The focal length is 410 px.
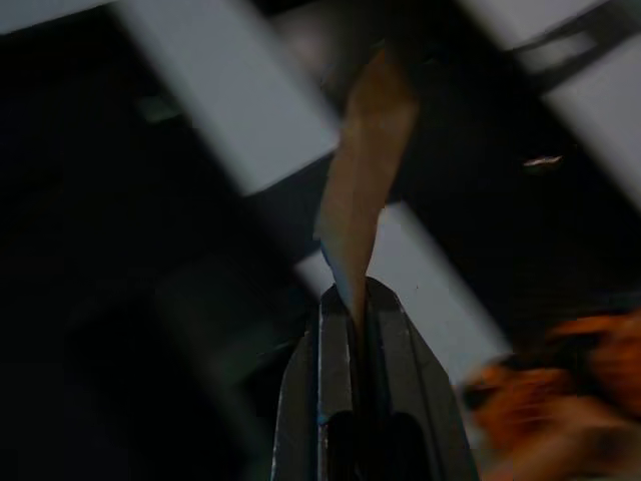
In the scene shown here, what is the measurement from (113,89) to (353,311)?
0.962 metres

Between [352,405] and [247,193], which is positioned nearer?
[352,405]

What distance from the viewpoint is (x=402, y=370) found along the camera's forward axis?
2.91 inches

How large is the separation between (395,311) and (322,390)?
2.4 centimetres

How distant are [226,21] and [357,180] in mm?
936

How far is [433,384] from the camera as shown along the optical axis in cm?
7.1

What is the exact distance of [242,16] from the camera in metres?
0.885

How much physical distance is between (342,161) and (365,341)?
44 millimetres

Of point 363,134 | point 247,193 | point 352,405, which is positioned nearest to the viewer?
point 352,405

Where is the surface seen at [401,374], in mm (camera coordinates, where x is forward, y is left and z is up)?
(73, -15, -25)

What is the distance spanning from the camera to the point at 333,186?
0.333 ft

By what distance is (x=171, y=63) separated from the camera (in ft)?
2.876

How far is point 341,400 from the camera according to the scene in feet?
0.224

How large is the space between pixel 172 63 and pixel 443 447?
97.1 cm

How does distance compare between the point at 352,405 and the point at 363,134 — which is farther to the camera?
the point at 363,134

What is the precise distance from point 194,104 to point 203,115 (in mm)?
32

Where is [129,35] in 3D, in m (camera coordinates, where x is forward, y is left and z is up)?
(0.885, 0.419, 0.441)

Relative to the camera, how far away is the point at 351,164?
0.326 feet

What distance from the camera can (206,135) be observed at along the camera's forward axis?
0.857m

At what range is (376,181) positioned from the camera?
0.101m

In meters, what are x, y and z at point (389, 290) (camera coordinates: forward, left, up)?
(0.091, -0.015, -0.012)

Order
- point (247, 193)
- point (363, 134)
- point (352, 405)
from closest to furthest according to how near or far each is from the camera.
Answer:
point (352, 405) → point (363, 134) → point (247, 193)
